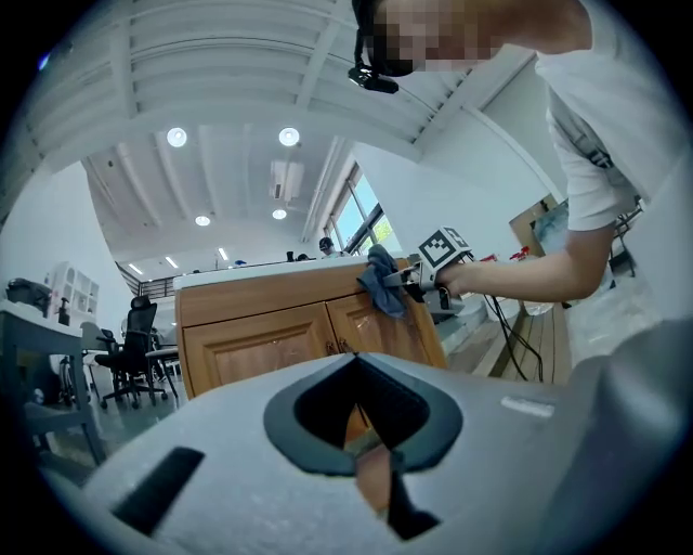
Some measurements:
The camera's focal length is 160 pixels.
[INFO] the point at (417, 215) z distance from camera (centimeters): 270.2
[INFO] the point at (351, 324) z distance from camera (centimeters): 34.4
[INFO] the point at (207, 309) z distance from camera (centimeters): 23.6
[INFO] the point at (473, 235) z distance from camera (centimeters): 191.4
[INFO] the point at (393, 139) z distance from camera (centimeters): 187.4
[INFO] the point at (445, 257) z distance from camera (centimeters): 27.2
